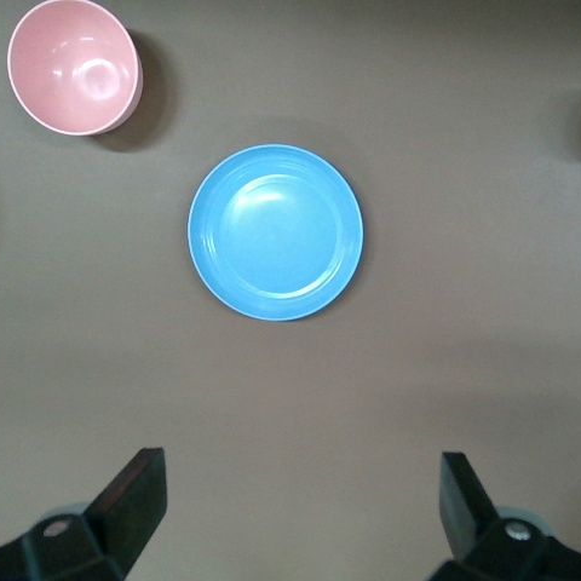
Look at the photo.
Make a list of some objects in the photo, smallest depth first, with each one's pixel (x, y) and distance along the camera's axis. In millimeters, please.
pink bowl: [73, 65], 518 mm
blue plate: [275, 233], 550 mm

